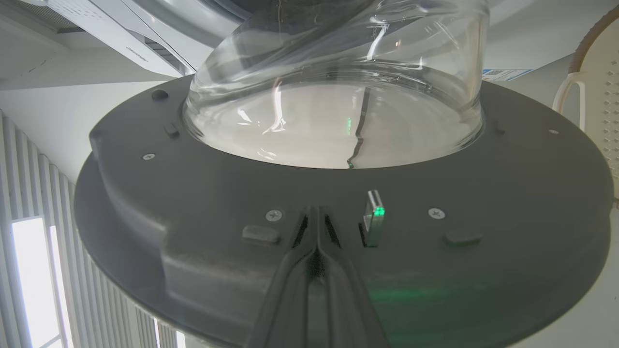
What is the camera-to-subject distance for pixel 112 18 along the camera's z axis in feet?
0.893

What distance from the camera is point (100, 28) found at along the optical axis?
0.296 metres

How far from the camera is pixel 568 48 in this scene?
382mm
